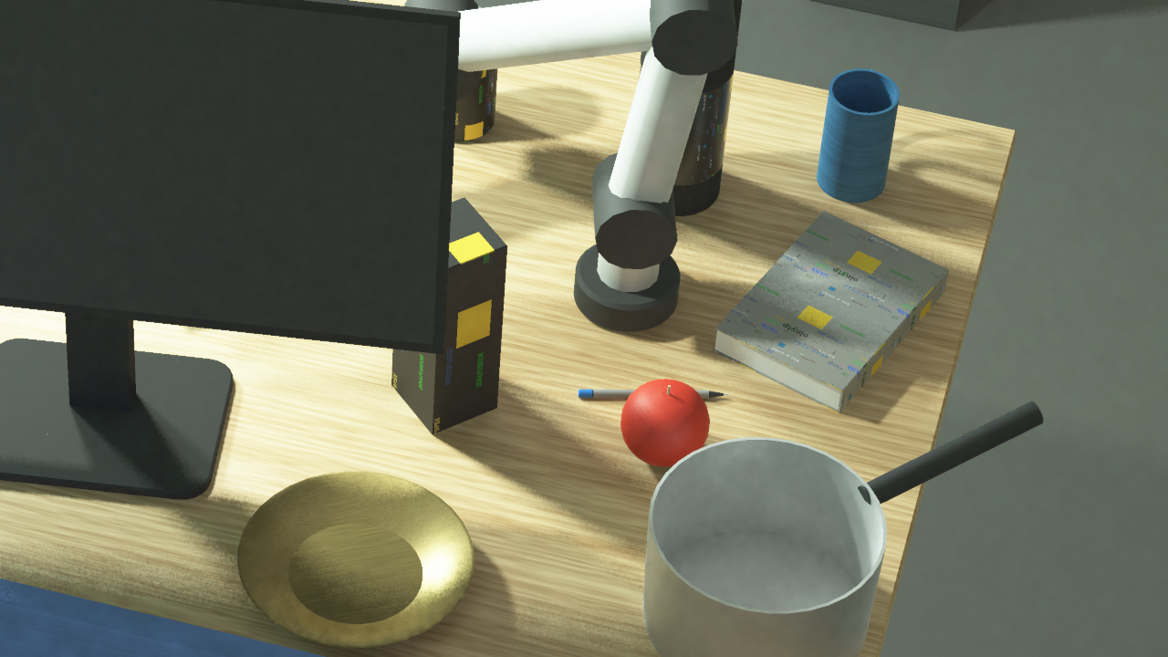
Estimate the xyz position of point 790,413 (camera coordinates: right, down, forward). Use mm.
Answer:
(187, 77, 3320)

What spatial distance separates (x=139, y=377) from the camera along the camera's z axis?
10.786 ft

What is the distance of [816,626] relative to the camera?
301.8 cm

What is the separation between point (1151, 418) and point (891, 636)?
0.518 m

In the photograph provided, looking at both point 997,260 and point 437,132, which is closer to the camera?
point 437,132

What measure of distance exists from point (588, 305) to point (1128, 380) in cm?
146.8

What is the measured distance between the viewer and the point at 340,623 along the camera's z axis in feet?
10.177

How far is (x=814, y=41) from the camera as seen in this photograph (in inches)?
201.25

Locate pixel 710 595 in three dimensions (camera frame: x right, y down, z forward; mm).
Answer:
(104, 219, 3003)

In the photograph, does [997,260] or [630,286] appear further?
[997,260]

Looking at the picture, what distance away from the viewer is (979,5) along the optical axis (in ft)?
17.035

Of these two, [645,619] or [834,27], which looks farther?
[834,27]

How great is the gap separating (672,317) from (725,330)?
0.070m

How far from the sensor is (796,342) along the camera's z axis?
10.973 feet

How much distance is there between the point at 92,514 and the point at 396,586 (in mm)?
276

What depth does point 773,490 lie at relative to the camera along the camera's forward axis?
3.174m

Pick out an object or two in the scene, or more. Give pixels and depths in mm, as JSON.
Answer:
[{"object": "pot", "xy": [779, 544], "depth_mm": 3199}, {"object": "mug", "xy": [858, 135], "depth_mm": 3469}]

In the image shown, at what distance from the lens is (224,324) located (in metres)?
3.155
